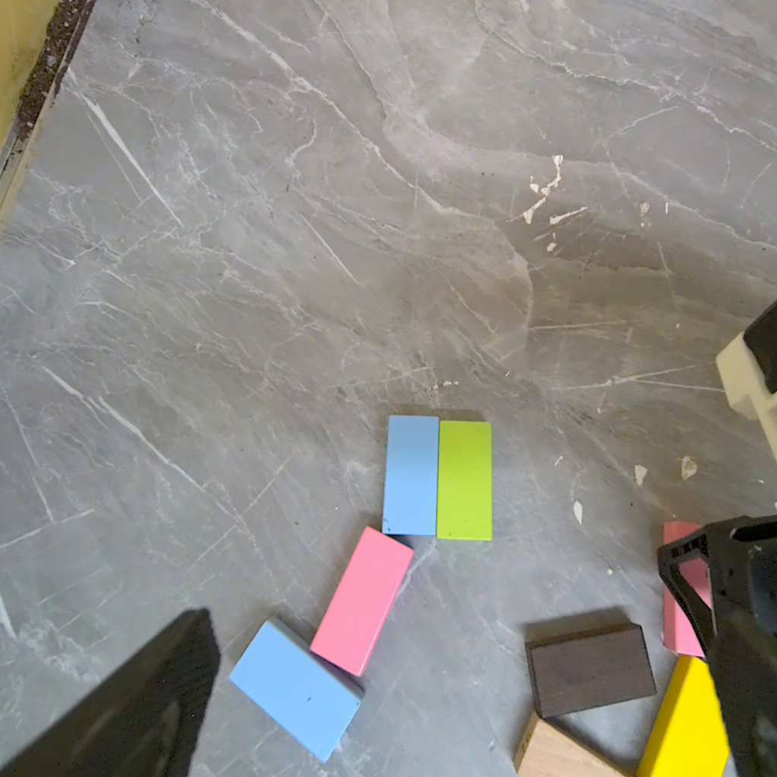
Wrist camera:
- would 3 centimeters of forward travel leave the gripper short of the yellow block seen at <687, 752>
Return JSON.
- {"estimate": true}
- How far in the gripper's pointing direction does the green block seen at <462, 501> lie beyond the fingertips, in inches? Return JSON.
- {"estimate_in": 6}
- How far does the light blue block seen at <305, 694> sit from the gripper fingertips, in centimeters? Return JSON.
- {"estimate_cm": 20}
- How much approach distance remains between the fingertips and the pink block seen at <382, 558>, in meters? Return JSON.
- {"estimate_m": 0.13}
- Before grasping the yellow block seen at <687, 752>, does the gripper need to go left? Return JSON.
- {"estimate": false}
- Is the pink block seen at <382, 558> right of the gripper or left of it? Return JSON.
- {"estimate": "left"}
